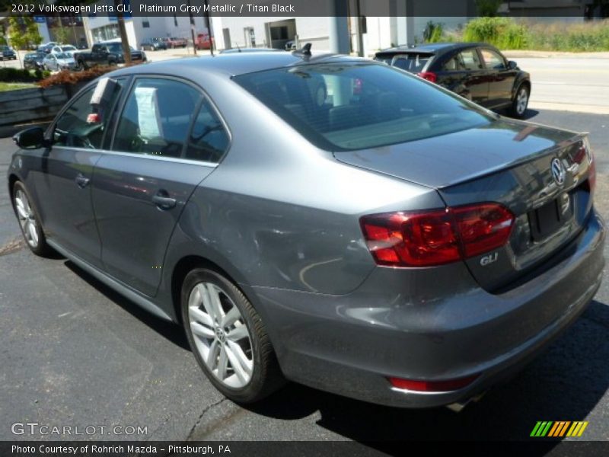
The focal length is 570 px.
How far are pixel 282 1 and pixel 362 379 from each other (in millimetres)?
54500

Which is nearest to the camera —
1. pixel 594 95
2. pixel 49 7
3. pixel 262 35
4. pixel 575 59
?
pixel 594 95

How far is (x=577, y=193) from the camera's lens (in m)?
2.69

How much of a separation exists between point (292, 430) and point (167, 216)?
1.20 meters

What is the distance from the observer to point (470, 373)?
2080 mm

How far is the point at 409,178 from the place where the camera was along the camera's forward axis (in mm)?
2088

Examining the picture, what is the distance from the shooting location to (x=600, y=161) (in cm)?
702

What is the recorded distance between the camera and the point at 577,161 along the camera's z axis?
2.64 meters

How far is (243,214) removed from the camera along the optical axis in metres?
2.43

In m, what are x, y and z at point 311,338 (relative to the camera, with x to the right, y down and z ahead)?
(0.03, 0.44, 2.27)

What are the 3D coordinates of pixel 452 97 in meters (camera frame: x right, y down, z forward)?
(0.87, -0.77, 3.33)

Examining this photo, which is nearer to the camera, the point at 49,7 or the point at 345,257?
the point at 345,257

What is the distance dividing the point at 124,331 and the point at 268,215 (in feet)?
5.97

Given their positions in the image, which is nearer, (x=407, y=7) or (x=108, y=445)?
(x=108, y=445)

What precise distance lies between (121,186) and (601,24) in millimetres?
37624

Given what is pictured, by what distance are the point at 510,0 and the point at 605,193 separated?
52.8 m

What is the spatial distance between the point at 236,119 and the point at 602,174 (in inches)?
208

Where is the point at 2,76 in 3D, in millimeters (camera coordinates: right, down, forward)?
(-10070, -5067, 18938)

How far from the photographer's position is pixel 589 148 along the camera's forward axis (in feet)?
9.40

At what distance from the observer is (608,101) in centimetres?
1185

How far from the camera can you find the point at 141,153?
127 inches

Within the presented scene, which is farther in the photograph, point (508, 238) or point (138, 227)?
point (138, 227)

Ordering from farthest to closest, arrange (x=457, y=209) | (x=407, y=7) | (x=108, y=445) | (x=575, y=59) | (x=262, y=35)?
(x=262, y=35)
(x=407, y=7)
(x=575, y=59)
(x=108, y=445)
(x=457, y=209)
